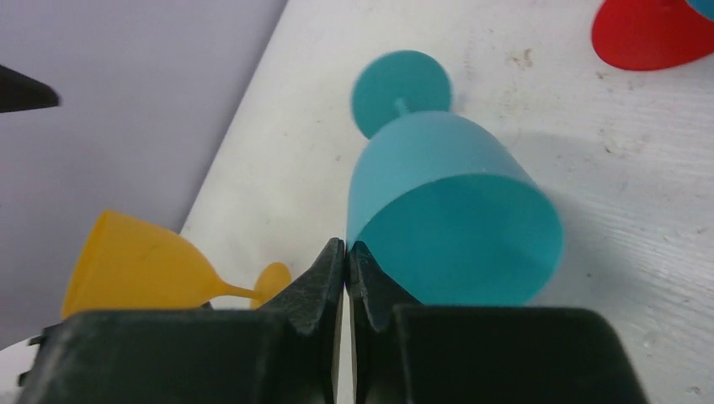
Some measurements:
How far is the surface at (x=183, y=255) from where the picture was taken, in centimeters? 30.1 cm.
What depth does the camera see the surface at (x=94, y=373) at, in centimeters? 3.0 cm.
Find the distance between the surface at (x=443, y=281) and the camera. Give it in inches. 6.4 in.
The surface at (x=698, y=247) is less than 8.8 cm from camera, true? No.
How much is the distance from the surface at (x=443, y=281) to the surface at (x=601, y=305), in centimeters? 7.8 cm.
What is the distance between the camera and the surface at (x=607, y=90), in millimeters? 200 mm.
